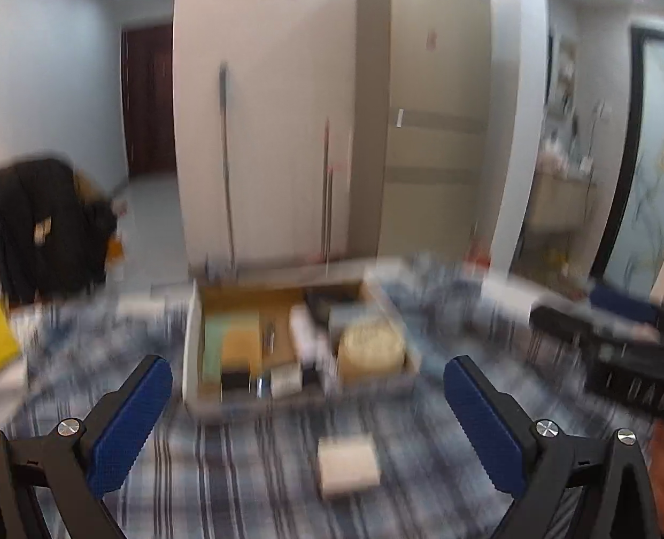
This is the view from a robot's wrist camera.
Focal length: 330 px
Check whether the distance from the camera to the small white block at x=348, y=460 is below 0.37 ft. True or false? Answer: False.
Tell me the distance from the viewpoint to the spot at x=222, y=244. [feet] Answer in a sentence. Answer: It's 5.9 ft away.
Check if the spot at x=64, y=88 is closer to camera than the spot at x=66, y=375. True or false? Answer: False.
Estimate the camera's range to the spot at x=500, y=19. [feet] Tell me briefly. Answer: Close to 4.1 ft.
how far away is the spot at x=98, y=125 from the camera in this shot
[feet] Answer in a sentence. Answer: Its depth is about 8.6 ft.
